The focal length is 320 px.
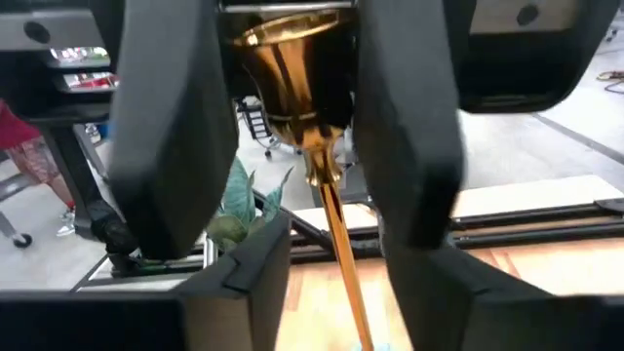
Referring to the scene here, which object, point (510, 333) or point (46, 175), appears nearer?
point (510, 333)

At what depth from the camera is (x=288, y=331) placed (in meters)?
0.48

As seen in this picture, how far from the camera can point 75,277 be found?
2.17m

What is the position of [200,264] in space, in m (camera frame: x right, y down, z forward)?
(-0.227, 0.185, 0.647)

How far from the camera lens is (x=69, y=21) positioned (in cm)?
9.1

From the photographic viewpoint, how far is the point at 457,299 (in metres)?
0.06

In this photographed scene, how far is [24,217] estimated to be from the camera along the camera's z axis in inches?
126.78

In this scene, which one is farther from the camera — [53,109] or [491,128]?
[491,128]

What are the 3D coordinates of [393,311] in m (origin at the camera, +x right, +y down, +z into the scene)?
(0.124, 0.206, 0.473)

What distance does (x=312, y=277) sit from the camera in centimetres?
57.2

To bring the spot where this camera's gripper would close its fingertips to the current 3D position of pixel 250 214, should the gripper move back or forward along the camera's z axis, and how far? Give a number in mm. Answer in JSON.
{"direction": "forward", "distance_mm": 350}

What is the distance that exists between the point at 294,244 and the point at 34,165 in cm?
291.8

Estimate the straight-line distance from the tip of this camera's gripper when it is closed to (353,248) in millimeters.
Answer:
495

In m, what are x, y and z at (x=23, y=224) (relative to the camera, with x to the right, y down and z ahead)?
(-2.835, 0.498, 3.097)

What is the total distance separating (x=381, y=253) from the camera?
0.57 metres

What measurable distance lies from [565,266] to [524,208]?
162 mm

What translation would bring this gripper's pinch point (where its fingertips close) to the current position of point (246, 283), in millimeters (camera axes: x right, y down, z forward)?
(-23, 3, -48)

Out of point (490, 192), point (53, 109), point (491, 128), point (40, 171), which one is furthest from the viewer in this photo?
point (491, 128)

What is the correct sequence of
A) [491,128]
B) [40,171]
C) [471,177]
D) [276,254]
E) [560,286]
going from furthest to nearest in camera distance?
[491,128] → [40,171] → [471,177] → [560,286] → [276,254]

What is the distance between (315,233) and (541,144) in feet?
8.86

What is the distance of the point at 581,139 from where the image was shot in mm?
2449

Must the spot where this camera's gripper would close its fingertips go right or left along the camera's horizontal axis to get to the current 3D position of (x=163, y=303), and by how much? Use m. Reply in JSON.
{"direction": "left", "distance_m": 0.027}

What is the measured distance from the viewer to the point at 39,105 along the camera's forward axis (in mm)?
103

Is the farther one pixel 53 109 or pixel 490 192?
pixel 490 192

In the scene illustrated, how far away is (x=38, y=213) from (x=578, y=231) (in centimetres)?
430.4

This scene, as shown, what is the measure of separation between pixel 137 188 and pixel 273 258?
3.8cm

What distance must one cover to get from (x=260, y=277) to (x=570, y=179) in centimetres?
83.7
